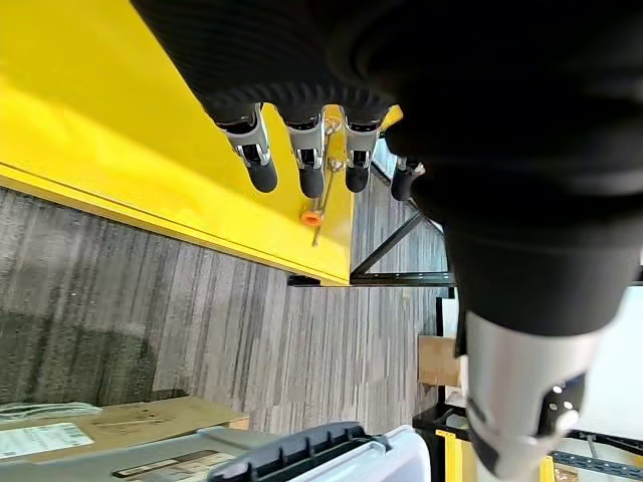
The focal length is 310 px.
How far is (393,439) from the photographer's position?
34.4 cm

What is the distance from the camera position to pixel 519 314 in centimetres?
6.1

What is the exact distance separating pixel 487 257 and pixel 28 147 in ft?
1.366

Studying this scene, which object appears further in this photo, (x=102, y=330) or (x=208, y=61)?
(x=102, y=330)

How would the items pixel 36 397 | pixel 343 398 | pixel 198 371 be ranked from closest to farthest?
pixel 36 397, pixel 198 371, pixel 343 398

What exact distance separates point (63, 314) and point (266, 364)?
43.5 centimetres

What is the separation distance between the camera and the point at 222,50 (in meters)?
0.072

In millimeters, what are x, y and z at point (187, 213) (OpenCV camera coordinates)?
(-193, -64, 439)

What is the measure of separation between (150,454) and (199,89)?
380 mm

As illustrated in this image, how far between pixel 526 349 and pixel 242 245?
1.599ft

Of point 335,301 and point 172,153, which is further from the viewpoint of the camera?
point 335,301

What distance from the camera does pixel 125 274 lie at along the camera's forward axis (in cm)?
52.9

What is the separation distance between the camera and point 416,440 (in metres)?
0.367

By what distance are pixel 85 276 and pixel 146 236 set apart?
11.4cm

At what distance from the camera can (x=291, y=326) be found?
0.863 m

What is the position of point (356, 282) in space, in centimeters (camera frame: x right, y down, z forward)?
(7.4, 5.8, 78.8)

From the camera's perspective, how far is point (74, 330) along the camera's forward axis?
467mm

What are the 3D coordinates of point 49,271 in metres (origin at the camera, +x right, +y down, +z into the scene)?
(-0.390, 0.017, 0.447)

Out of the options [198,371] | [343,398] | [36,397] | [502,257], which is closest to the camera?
[502,257]

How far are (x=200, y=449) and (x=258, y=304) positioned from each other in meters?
0.425

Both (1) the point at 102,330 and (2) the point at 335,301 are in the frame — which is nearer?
(1) the point at 102,330

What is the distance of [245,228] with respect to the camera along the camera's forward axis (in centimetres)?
52.2

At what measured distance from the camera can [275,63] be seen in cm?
7.3
